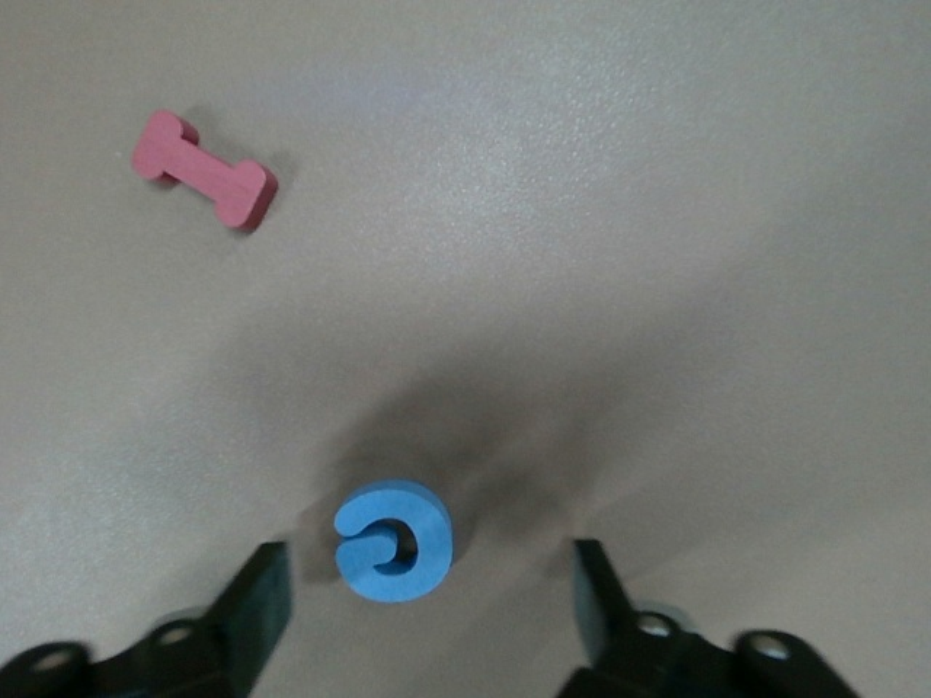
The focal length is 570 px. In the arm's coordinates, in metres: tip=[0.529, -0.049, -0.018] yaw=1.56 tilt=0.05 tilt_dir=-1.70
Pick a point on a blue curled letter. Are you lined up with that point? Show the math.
Blue curled letter: at (380, 578)
Where the gripper would land: (431, 556)
Error right in the picture ≈ -0.012 m
Error up in the picture ≈ 0.003 m
Picture right, in the arm's axes = (cos(yaw), sin(yaw)) = (cos(1.56), sin(1.56)) = (0.011, 1.000)
Picture up, in the arm's axes = (-sin(yaw), cos(yaw)) = (-1.000, 0.011)
Move = error right × picture right + error up × picture up = -0.012 × (0.011, 1.000) + 0.003 × (-1.000, 0.011) = (-0.003, -0.012) m
Target = tip + move = (0.529, -0.049) + (-0.003, -0.012) = (0.526, -0.061) m
Length of the move = √((-0.003)² + (-0.012)²) = 0.012 m
Lined up (within 0.02 m)? 0.012 < 0.02, so yes
